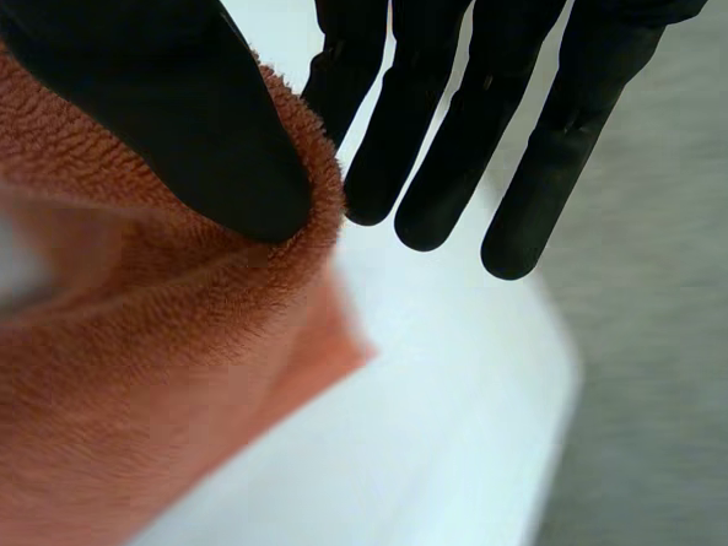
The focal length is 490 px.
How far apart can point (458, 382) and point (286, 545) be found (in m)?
0.23

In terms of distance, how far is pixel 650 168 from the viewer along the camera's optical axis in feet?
1.83

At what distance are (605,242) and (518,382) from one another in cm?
22.6

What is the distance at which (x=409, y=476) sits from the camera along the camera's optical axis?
35.1 cm

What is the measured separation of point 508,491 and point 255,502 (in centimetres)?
26.9

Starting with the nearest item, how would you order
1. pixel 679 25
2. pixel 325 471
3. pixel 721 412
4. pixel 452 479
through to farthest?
1. pixel 325 471
2. pixel 452 479
3. pixel 679 25
4. pixel 721 412

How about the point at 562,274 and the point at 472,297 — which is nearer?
the point at 472,297

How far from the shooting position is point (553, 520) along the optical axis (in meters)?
0.80

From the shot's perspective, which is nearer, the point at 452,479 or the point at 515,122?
the point at 452,479

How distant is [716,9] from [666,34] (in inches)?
1.76

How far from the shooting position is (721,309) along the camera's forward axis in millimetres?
571

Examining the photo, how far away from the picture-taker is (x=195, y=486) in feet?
0.79

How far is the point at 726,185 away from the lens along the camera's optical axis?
1.730 ft

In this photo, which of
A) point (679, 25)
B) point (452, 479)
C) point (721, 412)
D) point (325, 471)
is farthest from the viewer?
point (721, 412)

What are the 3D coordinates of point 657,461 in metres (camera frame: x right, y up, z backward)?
(0.408, -0.263, -0.674)

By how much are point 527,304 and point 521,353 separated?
0.309 feet

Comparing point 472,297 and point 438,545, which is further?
point 472,297

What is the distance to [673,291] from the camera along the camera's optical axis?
591 millimetres

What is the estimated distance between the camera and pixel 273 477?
0.27 meters

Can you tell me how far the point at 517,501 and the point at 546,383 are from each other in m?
0.18

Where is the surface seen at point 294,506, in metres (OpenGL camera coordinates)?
(-0.040, -0.132, -0.275)

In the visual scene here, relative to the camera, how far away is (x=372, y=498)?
1.044 ft

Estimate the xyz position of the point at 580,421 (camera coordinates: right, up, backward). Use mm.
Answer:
(318, -219, -714)
